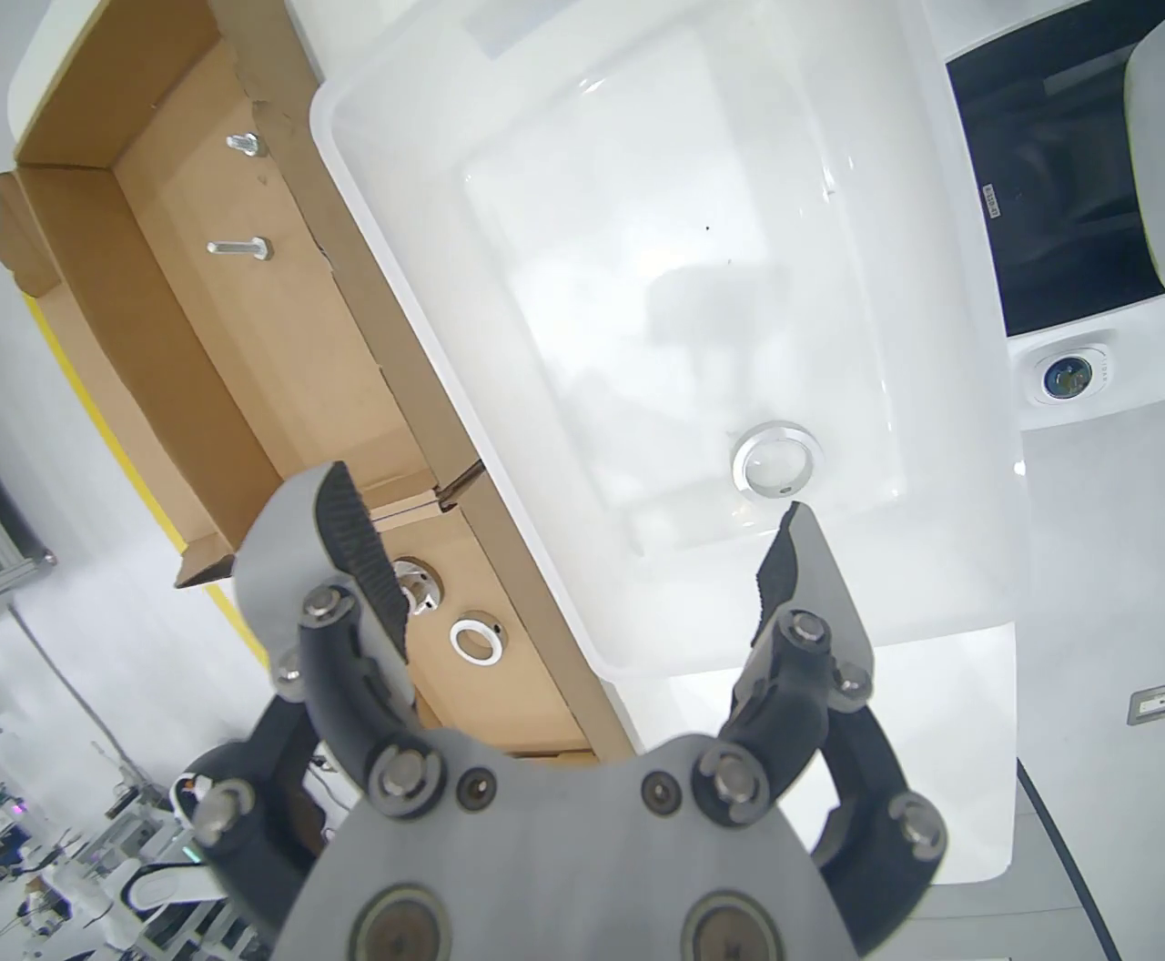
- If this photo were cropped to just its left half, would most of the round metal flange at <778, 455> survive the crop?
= no
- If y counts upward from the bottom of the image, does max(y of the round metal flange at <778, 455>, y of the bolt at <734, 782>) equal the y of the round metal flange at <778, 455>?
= yes
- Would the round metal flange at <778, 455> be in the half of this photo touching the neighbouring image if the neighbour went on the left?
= no
